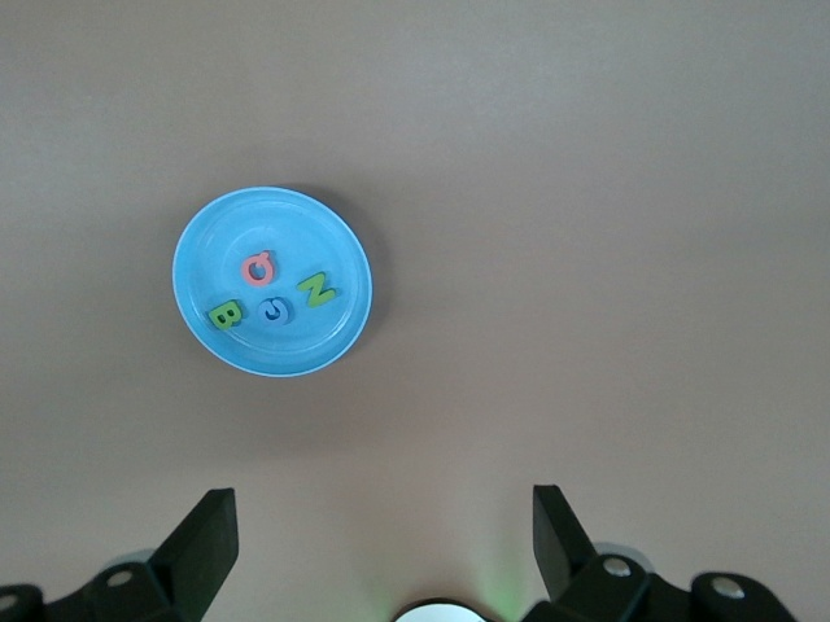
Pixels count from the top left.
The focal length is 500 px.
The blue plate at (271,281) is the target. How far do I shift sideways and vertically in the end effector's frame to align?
13.7 centimetres left, 5.0 centimetres up.
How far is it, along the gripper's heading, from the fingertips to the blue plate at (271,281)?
36.4 centimetres.
